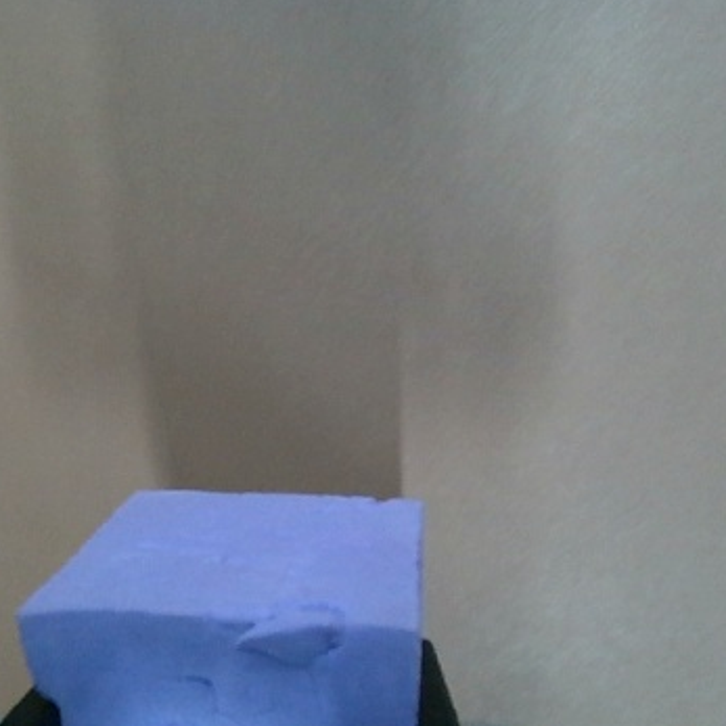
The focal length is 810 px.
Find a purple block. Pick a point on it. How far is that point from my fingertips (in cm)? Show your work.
Where the fingertips would meet: pixel (250, 704), depth ~ 16.4 cm
Purple block: pixel (222, 649), depth ~ 11.7 cm
Ahead = object depth - fingertip depth = 11.7 - 16.4 = -4.7 cm
Right of the fingertips ~ -0.1 cm
Down from the fingertips ~ -2.6 cm
Distance = sqrt(ahead**2 + right**2 + down**2) = sqrt((-4.7)**2 + (-0.1)**2 + (-2.6)**2) = 5.4 cm
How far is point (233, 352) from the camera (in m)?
0.222
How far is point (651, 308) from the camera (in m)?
0.200
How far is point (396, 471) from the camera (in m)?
0.218
